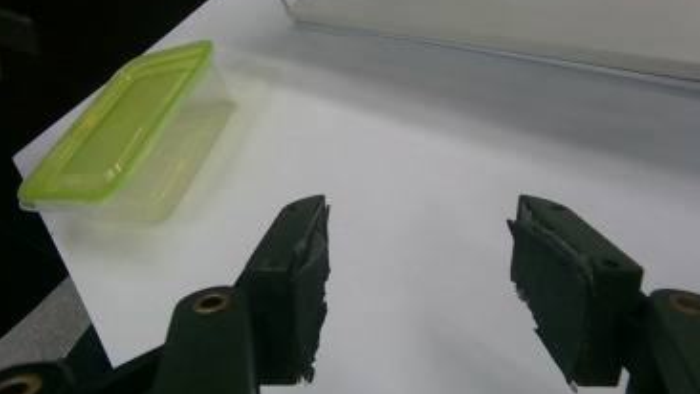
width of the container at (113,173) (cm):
13.7
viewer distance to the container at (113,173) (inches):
10.0
